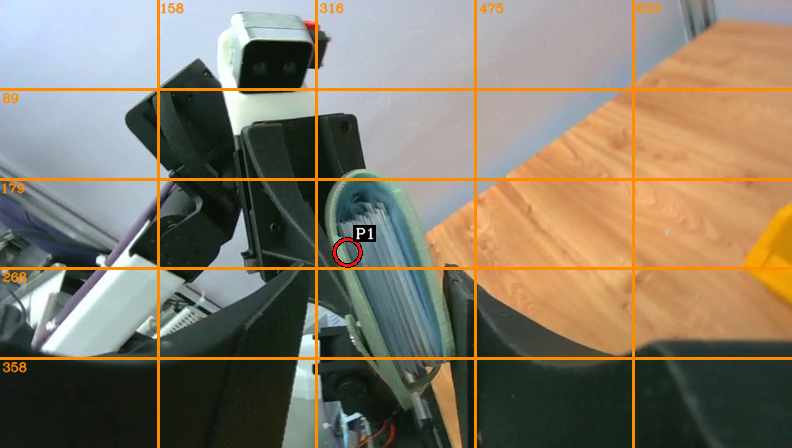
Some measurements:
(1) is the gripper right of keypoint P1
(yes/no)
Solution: yes
